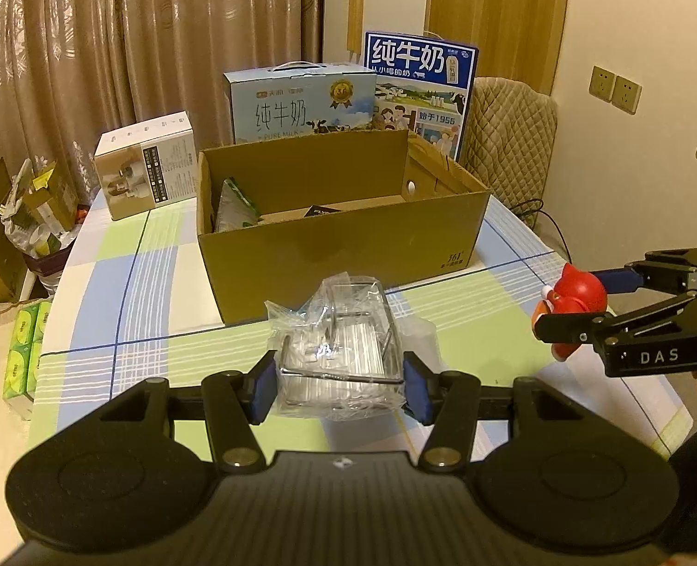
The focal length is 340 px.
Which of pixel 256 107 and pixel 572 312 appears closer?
pixel 572 312

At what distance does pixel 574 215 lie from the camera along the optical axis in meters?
0.914

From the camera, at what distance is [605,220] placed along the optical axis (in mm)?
803

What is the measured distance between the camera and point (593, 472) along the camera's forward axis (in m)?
0.046

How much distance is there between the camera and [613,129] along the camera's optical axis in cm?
68.1

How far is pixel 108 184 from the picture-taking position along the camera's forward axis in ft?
1.533

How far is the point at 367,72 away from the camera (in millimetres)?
558

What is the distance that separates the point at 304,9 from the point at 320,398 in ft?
5.011

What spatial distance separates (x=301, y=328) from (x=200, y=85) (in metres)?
1.492

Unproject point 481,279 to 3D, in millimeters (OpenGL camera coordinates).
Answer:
(190, 5, -468)

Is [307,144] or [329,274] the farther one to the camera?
[307,144]

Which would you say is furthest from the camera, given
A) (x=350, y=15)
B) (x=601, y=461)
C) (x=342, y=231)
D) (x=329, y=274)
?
(x=350, y=15)

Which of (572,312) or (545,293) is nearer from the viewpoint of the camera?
(572,312)

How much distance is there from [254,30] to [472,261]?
4.255 ft

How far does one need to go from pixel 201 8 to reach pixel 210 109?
484mm

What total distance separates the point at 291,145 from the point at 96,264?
0.360 meters

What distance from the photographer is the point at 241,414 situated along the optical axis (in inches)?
3.08

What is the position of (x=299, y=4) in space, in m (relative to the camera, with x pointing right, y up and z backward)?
(-0.193, 1.122, -1.050)

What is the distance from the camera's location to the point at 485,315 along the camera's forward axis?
0.417 meters

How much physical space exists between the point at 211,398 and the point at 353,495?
5.1cm

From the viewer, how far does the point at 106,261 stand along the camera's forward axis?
1.458 feet

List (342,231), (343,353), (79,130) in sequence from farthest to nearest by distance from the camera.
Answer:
(79,130), (342,231), (343,353)

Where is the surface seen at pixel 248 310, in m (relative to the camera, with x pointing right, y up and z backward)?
(-0.113, -0.031, -0.378)
